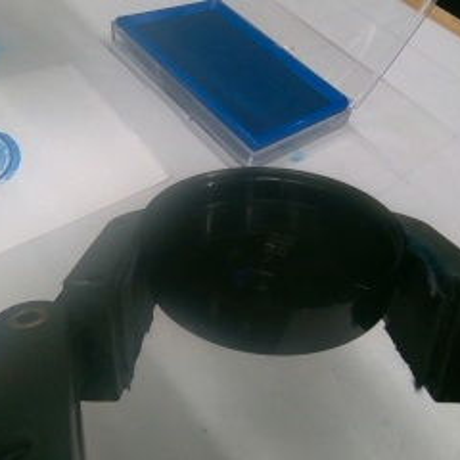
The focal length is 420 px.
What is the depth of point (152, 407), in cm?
14.5
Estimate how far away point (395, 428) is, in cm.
15.7
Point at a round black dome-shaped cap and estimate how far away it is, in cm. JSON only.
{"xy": [273, 246], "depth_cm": 9.1}
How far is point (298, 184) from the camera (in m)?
0.09
